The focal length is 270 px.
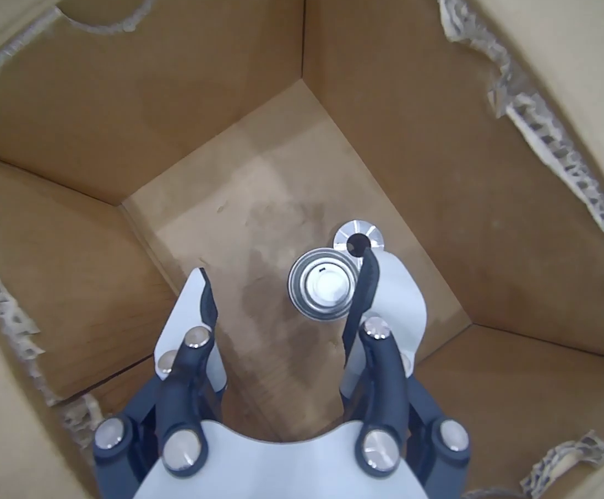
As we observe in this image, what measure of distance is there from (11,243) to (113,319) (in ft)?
0.21

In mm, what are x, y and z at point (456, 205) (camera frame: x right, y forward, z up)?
(101, 178, 27)

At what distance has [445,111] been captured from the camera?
0.462 ft

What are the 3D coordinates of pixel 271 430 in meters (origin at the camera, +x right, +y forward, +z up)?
(-0.028, 0.233, -0.165)

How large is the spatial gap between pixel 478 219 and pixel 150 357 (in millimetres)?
222

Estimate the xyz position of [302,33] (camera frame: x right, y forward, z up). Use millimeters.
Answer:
(0, 210, 170)

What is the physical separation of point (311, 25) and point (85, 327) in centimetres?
24.7

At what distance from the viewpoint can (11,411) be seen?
0.281 feet

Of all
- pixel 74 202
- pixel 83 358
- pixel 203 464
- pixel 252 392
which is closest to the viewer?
pixel 203 464

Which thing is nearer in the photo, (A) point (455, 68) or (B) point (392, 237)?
(A) point (455, 68)

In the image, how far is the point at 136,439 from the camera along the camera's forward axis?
0.07 meters

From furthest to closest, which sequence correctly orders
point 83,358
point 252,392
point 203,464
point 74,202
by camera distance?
point 252,392 > point 74,202 > point 83,358 > point 203,464

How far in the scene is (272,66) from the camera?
8.74 inches

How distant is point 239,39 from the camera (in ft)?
0.58

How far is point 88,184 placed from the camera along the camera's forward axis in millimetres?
203

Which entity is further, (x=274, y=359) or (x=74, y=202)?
(x=274, y=359)

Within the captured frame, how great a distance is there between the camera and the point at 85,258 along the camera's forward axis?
0.530 feet

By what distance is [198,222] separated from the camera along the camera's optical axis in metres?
0.25

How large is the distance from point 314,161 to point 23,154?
0.21 metres

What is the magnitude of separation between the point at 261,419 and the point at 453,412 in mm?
157

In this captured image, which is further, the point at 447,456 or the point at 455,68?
the point at 455,68

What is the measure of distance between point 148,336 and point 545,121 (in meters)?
0.24

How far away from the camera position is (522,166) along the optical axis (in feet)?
0.39
